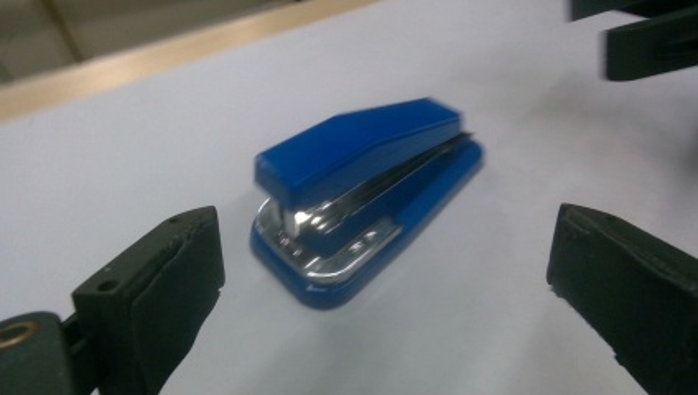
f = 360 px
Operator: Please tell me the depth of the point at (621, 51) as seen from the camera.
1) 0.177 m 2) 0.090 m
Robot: 1
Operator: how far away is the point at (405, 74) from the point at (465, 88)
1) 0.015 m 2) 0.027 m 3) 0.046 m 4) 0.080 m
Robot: 3
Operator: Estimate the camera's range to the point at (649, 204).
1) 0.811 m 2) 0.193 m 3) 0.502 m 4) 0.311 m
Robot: 2
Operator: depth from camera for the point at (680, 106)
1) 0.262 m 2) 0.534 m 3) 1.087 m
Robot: 1
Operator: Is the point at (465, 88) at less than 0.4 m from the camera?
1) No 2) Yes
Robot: 2
